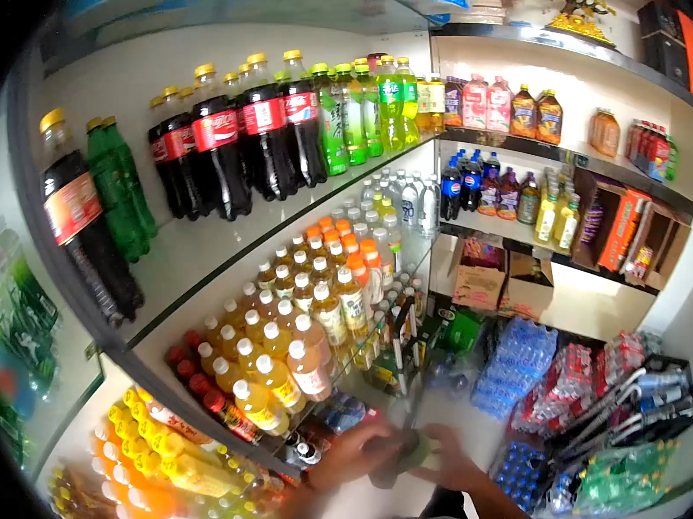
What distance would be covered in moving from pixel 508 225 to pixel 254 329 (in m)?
1.115

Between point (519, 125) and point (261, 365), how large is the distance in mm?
1054

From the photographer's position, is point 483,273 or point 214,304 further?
point 483,273

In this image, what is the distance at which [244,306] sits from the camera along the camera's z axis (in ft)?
2.083

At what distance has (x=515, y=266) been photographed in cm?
110.1

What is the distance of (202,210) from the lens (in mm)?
410

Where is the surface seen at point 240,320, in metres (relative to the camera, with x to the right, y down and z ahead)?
(-0.255, 0.144, 0.586)

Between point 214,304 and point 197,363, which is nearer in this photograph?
point 197,363

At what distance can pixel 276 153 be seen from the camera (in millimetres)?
378

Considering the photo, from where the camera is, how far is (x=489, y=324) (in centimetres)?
168.9

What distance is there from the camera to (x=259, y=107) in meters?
0.323

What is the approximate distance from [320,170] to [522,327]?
116.5cm

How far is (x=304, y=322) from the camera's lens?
52.3 centimetres

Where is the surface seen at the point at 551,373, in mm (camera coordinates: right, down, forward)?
(1110, 639, 1036)

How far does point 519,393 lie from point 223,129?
1659mm

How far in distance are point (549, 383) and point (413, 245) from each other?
1117 mm

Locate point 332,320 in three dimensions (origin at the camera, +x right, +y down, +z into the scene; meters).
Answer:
(-0.031, 0.133, 0.568)

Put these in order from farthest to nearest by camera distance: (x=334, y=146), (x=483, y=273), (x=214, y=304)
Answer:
(x=483, y=273), (x=214, y=304), (x=334, y=146)

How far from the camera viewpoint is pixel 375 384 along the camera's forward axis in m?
1.415

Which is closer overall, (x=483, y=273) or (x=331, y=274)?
(x=331, y=274)

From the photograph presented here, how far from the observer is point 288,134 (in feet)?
1.232

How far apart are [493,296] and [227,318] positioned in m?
1.176

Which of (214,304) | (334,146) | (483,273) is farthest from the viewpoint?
(483,273)
